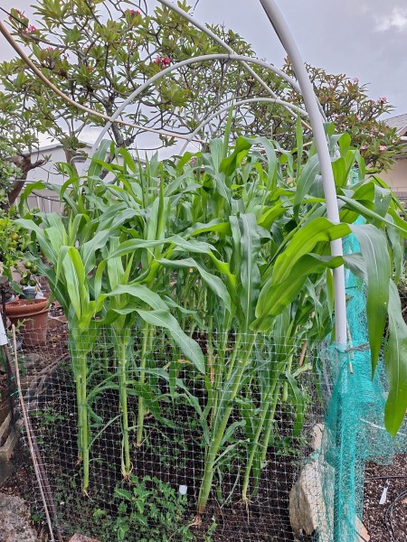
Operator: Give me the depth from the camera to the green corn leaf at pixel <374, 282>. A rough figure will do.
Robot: Somewhere near 153 cm.
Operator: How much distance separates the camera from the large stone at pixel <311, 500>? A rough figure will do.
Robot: About 210 cm.
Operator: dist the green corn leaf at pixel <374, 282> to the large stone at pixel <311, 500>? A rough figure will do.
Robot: Just about 109 cm.
